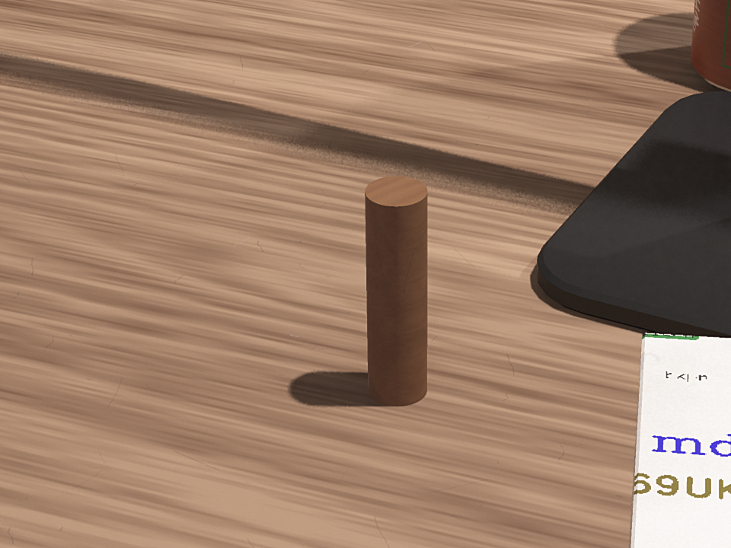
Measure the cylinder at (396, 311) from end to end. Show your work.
Real size ~ 7.6 cm
Edges: (396, 176), (396, 406)
Apparent size = 406 - 176 = 230 px
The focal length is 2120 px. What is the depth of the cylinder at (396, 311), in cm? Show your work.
Depth = focal length * real size / apparent size = 2120 * 7.6 / 230 = 70.1 cm
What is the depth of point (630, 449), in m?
0.66
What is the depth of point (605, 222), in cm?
75.6
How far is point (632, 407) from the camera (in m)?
0.68
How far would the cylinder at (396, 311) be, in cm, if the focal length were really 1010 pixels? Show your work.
Depth = focal length * real size / apparent size = 1010 * 7.6 / 230 = 33.4 cm
